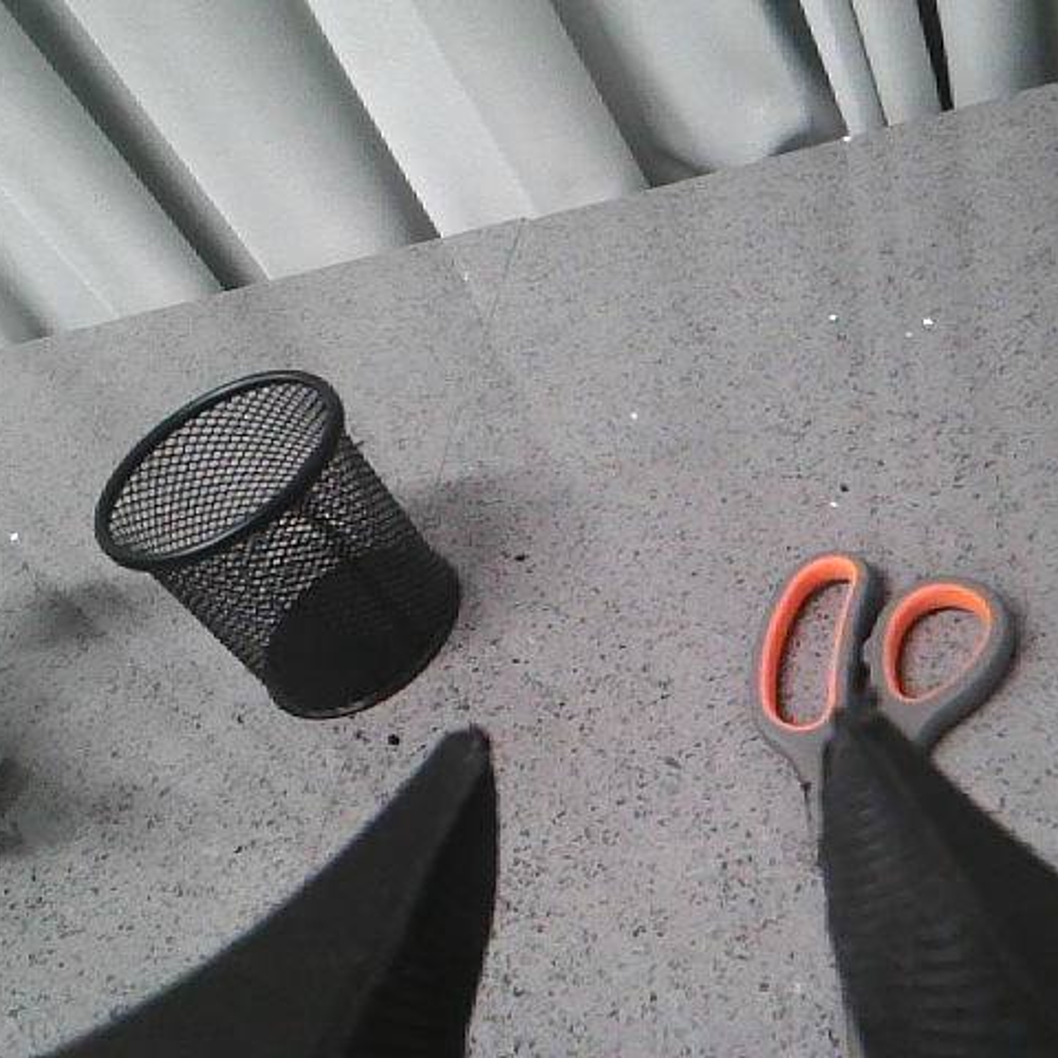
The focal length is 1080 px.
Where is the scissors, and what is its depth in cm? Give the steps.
Location: (869, 640)
Opposite edges: (767, 738), (960, 580)
Apparent span = sqrt((960 - 767)^2 + (738 - 580)^2) = 249 px
True span: about 7.7 cm
Depth = focal length * true span / apparent span = 1080 * 7.7 / 249 = 33.4 cm
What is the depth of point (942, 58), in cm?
57.7
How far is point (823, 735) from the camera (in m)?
0.314
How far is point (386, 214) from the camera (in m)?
0.653
